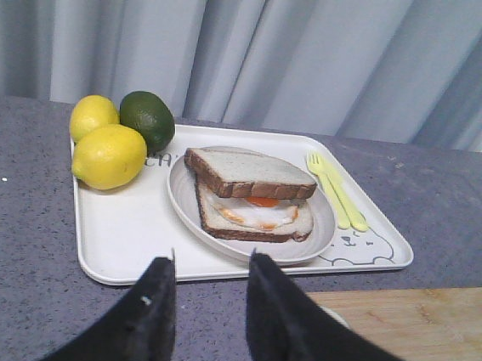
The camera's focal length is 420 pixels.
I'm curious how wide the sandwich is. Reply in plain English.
Edge to edge, the sandwich spans 12.5 centimeters.

